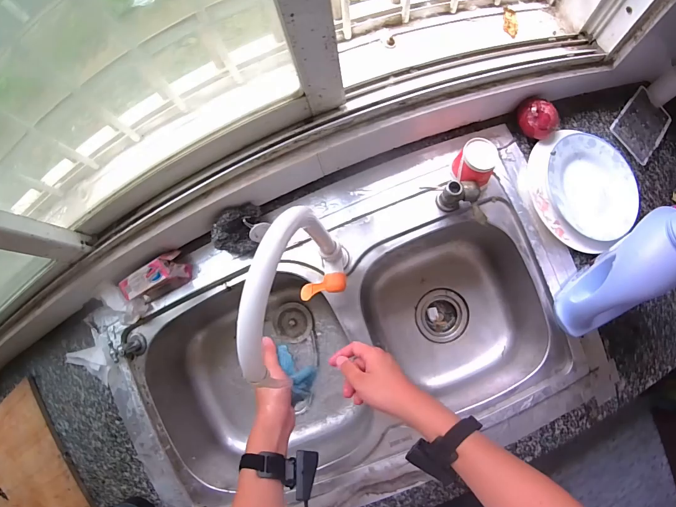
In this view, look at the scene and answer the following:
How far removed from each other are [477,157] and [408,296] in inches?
13.22

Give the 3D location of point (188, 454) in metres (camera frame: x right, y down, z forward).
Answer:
(-0.293, 0.370, 0.615)

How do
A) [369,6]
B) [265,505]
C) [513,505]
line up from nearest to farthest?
1. [513,505]
2. [265,505]
3. [369,6]

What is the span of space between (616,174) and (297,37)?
582 millimetres

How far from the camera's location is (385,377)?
44.7 centimetres

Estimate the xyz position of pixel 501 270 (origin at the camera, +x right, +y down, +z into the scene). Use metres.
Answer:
(0.318, 0.028, 0.701)

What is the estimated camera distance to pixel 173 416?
2.126 feet

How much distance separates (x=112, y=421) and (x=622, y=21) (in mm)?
1207

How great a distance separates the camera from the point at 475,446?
363mm

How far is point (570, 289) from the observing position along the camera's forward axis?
51.0cm

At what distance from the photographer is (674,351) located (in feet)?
1.704

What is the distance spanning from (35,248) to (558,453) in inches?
67.34

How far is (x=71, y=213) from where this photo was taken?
0.606 meters

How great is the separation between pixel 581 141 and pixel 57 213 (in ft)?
3.224

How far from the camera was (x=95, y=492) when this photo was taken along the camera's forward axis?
576 millimetres

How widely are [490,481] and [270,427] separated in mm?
286

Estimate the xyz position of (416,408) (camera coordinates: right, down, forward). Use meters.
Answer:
(0.092, 0.181, 0.418)

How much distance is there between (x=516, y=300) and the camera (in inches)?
27.25

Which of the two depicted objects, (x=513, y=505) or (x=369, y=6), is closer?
(x=513, y=505)

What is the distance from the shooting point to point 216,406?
2.508 ft

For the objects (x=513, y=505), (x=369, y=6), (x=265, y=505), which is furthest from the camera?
(x=369, y=6)

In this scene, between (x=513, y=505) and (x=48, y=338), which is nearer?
(x=513, y=505)
